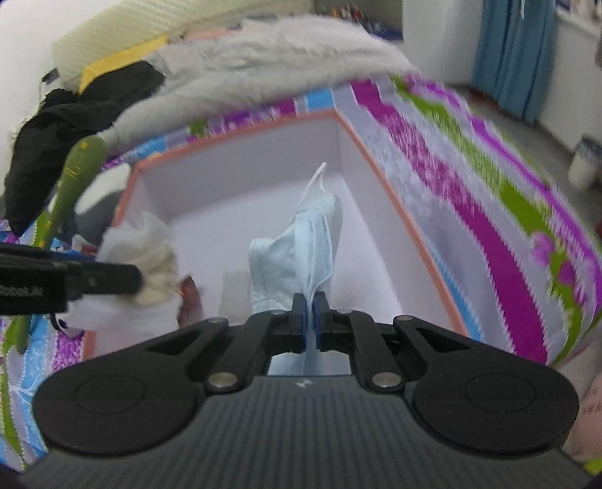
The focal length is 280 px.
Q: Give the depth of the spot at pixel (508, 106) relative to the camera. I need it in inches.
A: Maybe 57.2 inches.
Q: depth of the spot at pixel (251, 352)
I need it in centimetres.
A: Its depth is about 7.4 centimetres.
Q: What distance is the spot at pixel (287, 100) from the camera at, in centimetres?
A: 59.1 centimetres or so.
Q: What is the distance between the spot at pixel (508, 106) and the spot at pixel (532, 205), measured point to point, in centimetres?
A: The distance is about 177.7 centimetres.
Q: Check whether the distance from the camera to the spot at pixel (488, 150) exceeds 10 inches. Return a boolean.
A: True
